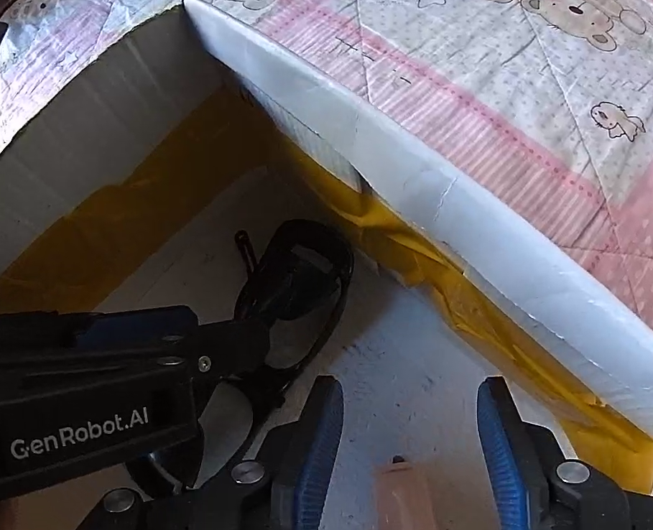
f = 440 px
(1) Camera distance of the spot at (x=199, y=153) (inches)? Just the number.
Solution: 7.5
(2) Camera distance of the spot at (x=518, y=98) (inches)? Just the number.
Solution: 9.0
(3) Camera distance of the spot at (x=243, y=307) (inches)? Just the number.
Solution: 7.6
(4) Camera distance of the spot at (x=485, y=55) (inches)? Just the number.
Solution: 9.6
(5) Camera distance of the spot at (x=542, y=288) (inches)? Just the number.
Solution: 3.3
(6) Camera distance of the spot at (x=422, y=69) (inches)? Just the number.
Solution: 9.8
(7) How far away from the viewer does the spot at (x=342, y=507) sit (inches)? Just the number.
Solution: 6.9
